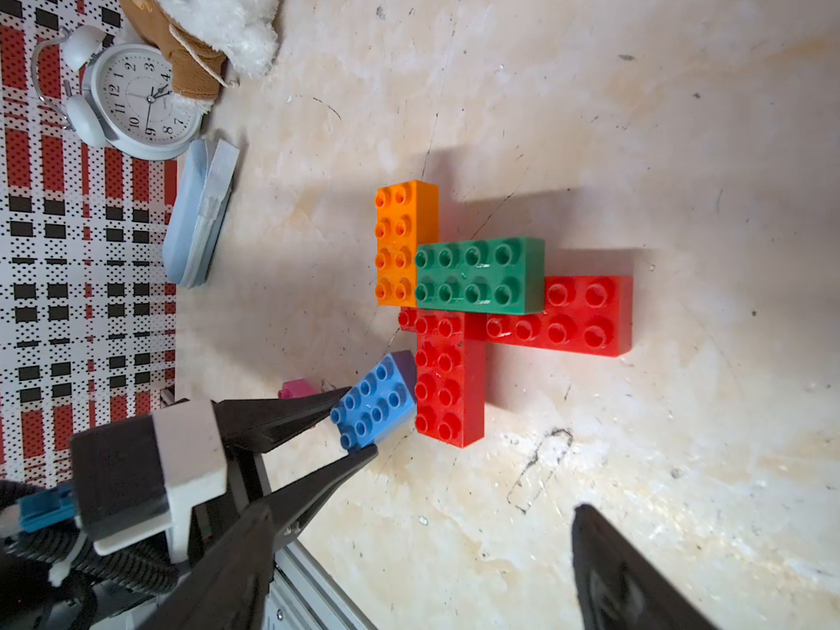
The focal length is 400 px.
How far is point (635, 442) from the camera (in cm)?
17.6
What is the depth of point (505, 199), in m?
0.216
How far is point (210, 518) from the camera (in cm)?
19.9
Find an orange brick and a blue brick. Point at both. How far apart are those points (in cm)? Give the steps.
Orange brick: pixel (406, 201), depth ~ 20.7 cm
Blue brick: pixel (378, 405), depth ~ 22.6 cm
Gap in the image plane ~ 10.5 cm
Depth gap = 22.6 - 20.7 = 1.9 cm
Distance = sqrt(gap in the image plane**2 + depth gap**2) = sqrt(10.5**2 + 1.9**2) = 10.7 cm
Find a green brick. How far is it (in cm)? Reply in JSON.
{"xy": [476, 275], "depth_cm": 17.9}
